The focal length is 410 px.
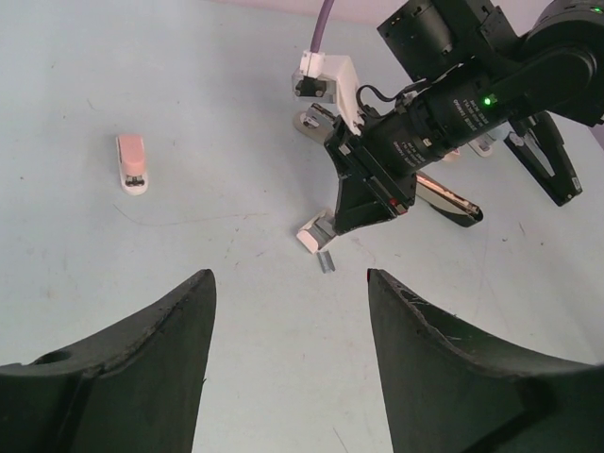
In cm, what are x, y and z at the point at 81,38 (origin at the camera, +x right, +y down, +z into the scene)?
(-28.2, -24.1, 51.2)

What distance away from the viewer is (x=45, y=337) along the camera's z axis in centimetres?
34.2

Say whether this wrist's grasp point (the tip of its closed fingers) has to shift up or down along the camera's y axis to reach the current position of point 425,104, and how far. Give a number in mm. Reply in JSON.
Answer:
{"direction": "up", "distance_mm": 116}

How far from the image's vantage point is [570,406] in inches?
1.77

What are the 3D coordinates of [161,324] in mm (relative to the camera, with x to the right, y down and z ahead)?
(-32, 22, 91)

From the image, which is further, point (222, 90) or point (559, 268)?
point (559, 268)

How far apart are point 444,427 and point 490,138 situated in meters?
0.656

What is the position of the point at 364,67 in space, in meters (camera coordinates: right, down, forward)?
(0.103, -0.263, 0.671)

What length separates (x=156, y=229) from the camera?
16.56 inches

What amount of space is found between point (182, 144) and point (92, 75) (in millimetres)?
143

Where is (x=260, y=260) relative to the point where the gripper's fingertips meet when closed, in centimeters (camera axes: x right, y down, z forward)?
(-4.2, 1.8, 29.4)

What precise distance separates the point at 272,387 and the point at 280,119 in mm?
345

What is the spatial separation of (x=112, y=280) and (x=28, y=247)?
0.082 metres

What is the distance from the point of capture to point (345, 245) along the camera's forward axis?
488 mm

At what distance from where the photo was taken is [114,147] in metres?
0.451

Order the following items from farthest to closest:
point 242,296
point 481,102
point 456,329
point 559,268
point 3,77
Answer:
point 559,268 → point 3,77 → point 242,296 → point 481,102 → point 456,329

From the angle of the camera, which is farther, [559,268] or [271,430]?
[559,268]

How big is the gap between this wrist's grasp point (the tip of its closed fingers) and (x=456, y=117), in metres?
0.229

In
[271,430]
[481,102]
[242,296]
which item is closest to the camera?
[481,102]

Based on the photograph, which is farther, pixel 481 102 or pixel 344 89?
pixel 344 89

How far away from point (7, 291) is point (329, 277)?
31.1 cm

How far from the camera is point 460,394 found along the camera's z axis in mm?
66

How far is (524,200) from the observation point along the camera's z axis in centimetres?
63.9

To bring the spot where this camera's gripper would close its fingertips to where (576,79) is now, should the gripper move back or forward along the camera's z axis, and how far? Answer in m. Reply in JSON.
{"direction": "forward", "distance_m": 0.107}

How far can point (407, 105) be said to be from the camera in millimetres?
336

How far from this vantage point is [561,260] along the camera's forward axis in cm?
59.8

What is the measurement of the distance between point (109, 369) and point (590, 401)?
6.4 centimetres
